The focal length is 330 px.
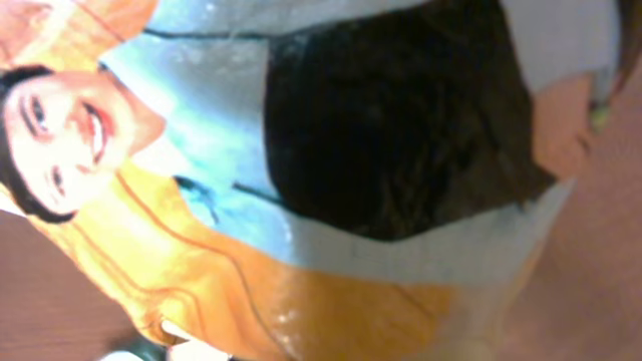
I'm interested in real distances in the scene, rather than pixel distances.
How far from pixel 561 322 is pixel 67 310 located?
0.418 meters

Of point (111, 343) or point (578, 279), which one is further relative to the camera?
point (111, 343)

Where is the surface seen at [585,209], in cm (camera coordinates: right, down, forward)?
(21.1, 2.4, 25.5)

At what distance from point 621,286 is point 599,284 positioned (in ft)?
0.046

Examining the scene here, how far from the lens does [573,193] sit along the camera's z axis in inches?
10.20

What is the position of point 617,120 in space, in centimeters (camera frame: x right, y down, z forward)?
(25.0, -4.9, 26.9)

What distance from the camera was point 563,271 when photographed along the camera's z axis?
24.6 cm

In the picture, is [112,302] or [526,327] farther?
[112,302]

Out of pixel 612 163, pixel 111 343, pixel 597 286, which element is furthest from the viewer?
pixel 111 343

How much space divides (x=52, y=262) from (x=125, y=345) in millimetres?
117

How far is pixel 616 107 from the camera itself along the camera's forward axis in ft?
0.892

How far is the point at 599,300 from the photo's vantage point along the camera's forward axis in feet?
0.777

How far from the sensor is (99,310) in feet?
0.970

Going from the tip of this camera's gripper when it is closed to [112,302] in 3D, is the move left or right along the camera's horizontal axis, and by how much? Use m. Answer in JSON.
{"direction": "left", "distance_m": 0.188}

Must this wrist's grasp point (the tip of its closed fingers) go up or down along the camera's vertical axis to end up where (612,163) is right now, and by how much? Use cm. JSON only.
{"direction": "up", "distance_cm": 4.7}

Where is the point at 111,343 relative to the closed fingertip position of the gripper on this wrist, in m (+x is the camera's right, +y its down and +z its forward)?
(-0.183, 0.111, 0.191)

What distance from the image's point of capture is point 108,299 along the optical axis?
297mm

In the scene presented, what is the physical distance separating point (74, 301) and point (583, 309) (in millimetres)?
428

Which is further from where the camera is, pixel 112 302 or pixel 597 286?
pixel 112 302

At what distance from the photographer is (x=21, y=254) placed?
324 mm

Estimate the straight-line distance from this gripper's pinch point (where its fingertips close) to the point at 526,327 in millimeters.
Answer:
225

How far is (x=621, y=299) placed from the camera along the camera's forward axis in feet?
0.771

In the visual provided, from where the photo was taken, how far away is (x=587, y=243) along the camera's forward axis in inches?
9.77

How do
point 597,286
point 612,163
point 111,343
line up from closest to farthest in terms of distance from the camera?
point 597,286 < point 612,163 < point 111,343

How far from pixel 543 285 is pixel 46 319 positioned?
432 mm

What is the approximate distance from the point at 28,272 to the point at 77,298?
6.5 cm

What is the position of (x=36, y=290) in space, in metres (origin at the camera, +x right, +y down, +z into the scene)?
(-0.272, 0.107, 0.311)
